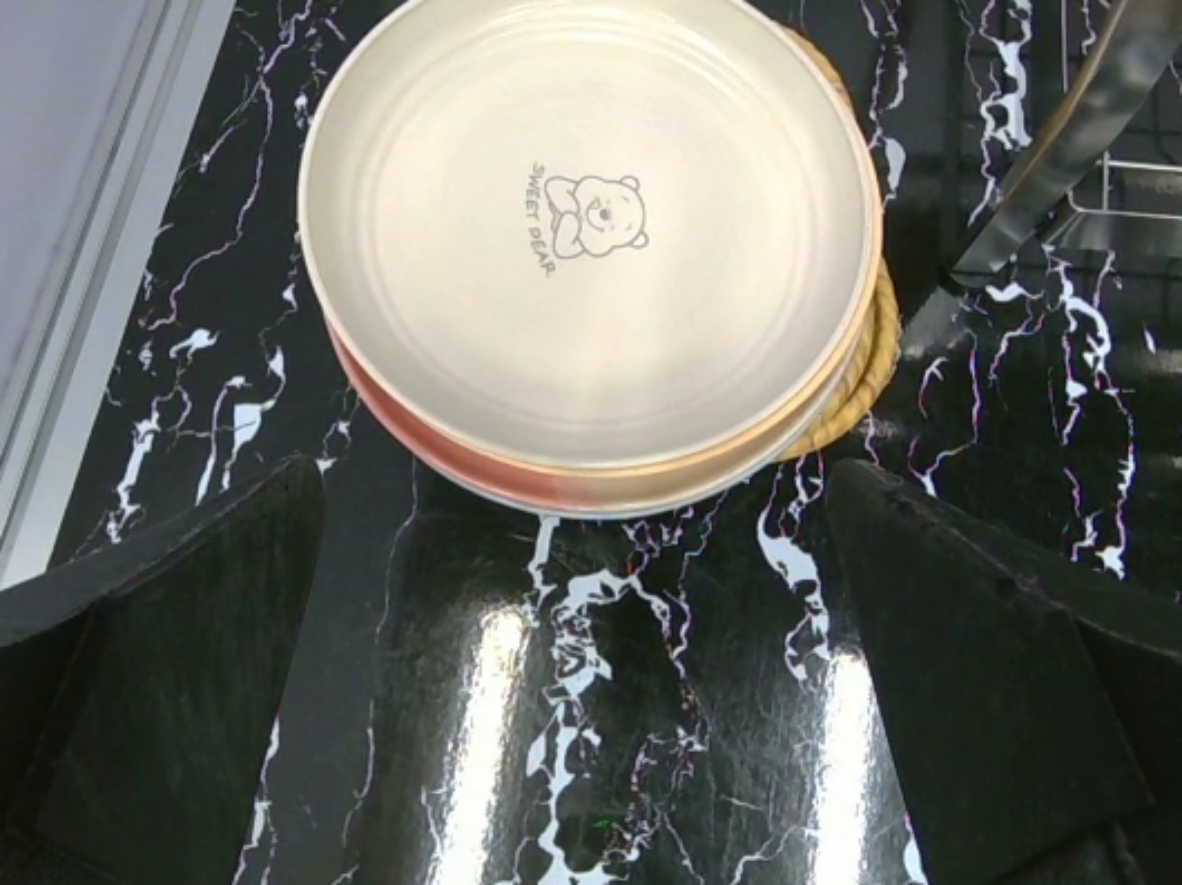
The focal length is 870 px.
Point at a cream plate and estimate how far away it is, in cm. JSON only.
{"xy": [587, 232], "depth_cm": 31.6}
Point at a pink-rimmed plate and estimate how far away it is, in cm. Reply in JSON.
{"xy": [462, 462], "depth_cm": 29.5}
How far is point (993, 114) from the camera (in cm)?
40.2
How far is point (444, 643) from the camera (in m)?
0.35
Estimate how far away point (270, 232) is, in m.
0.42
